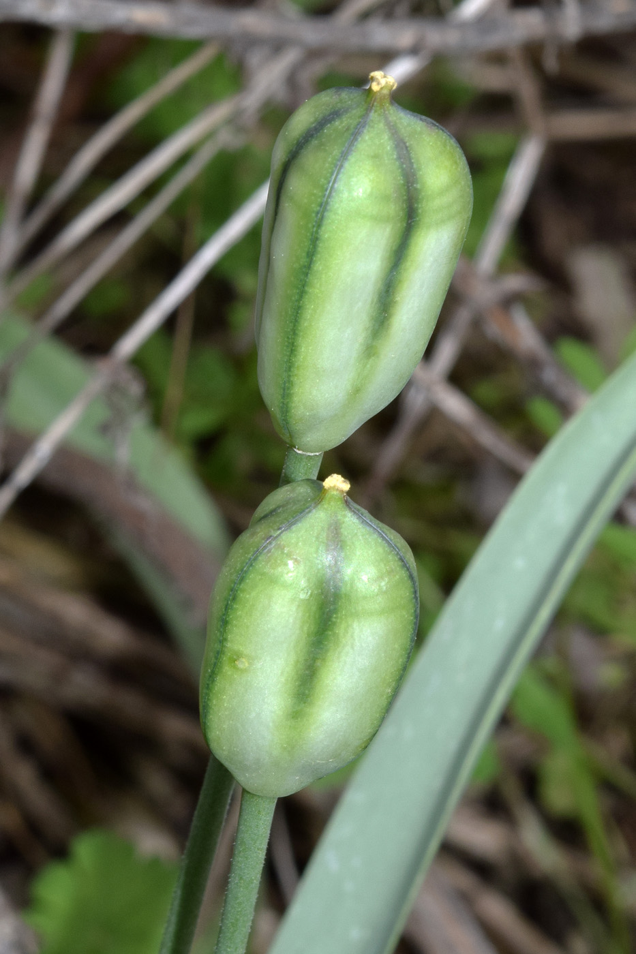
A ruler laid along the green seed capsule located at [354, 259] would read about 2.7 cm.
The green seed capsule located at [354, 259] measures 1.4 cm across.
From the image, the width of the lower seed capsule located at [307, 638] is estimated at 1.4 cm.
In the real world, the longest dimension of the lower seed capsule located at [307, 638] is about 2.3 cm.
